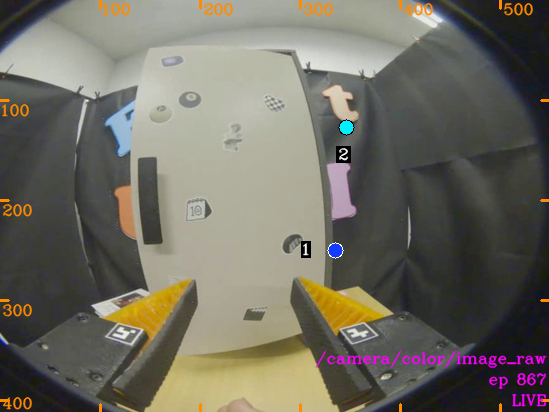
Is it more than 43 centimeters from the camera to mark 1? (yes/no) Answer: yes
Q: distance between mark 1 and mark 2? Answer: approx. 70.2 centimeters
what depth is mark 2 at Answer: approx. 96.0 centimeters
